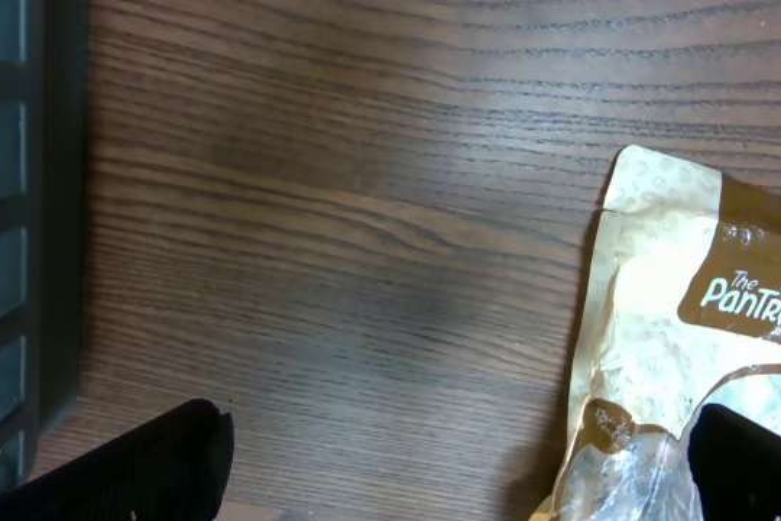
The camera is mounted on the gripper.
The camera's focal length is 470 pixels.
Sideways, where's the pouch compared to the fingertips?
Right: 120 mm
How far away along the pointing direction is the pouch from the gripper fingertips?
~92 mm
